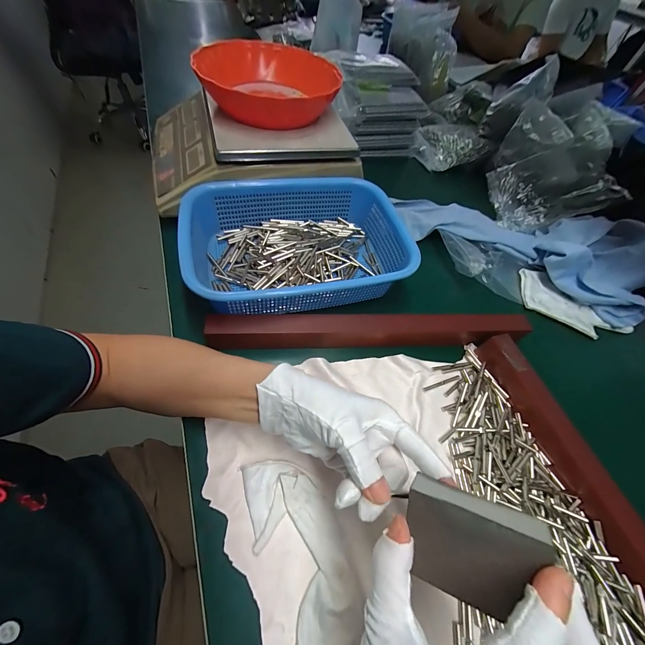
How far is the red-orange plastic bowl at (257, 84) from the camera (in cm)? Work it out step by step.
Endpoints: (190, 59), (341, 86)
True span ≈ 23.8 cm
Span in the image = √((341 - 190)² + (86 - 59)²) = 153 px
Focal length ≈ 280 px
Depth = focal length · true span / span in the image = 280 · 23.8 / 153 = 43.6 cm
